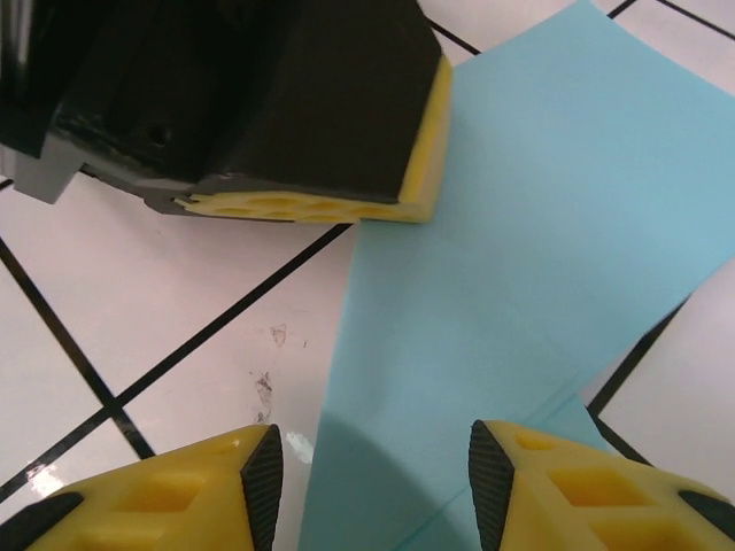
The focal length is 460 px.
depth reading for point 267,476:
87 mm.
depth reading for point 270,390:
138 mm.
depth reading for point 67,340:
144 mm.
depth reading for point 432,285:
152 mm.
depth reading for point 144,496:
70 mm.
